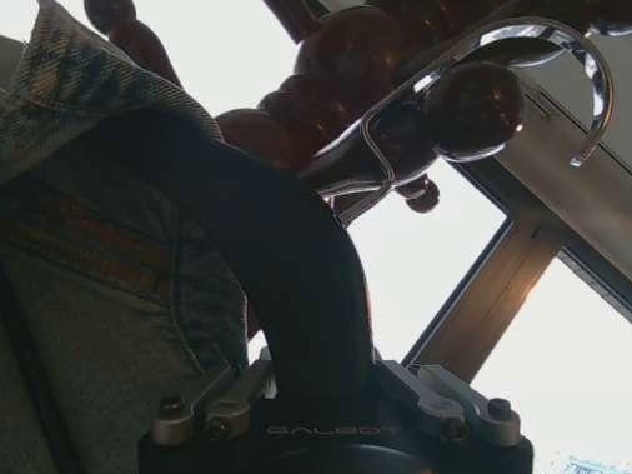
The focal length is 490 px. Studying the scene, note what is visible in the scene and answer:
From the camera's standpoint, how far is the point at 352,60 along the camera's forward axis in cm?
26.5

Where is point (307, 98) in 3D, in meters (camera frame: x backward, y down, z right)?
(-0.266, -0.076, -0.005)

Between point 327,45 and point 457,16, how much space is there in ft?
0.277

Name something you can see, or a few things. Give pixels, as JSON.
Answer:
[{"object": "coat stand peg", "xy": [469, 109]}, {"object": "clothes hanger", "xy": [276, 265]}, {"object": "jacket", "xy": [39, 317]}]

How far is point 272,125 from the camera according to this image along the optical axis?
258 millimetres

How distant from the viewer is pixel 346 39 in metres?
0.266

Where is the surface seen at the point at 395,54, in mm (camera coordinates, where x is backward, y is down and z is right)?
(-269, -100, 43)

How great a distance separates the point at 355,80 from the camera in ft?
0.874

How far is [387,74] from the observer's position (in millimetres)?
266

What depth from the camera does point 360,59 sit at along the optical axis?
10.42 inches

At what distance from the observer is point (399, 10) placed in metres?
0.285

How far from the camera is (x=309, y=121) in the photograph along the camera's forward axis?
26.2 cm
